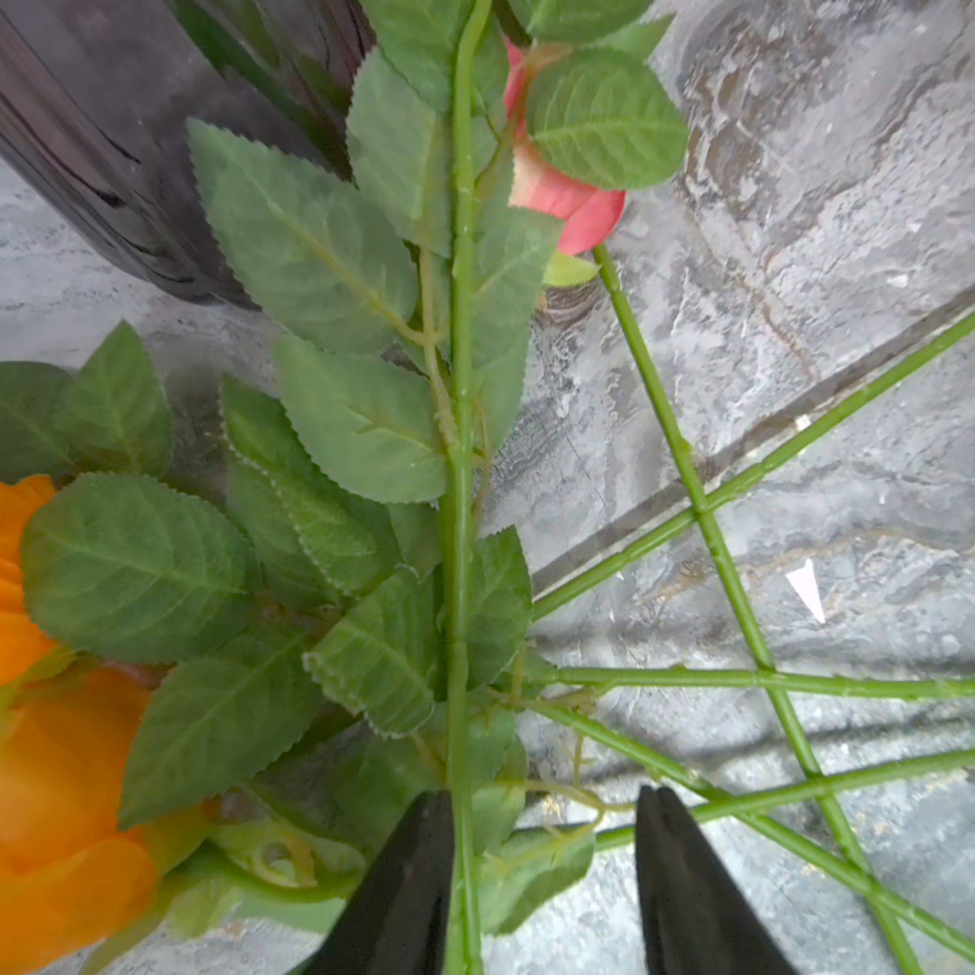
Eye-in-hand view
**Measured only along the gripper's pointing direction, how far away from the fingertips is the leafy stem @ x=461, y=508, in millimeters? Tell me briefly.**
To be level with the leafy stem @ x=461, y=508, the gripper must still advance 57 millimeters.

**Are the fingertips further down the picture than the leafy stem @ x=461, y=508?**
Yes.

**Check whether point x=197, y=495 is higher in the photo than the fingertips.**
Yes.

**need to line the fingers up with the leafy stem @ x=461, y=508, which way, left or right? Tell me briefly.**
Compared with the jaws, the leafy stem @ x=461, y=508 is off to the left.

